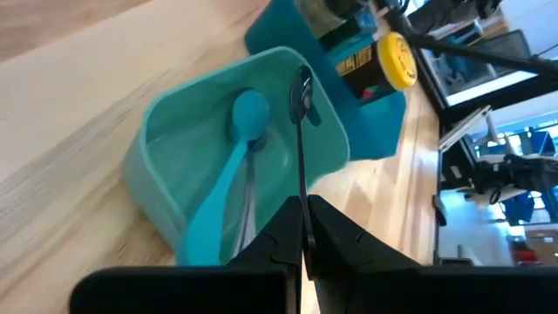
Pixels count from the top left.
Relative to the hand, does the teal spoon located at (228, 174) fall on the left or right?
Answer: left
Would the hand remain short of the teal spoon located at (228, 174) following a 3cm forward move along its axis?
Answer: yes
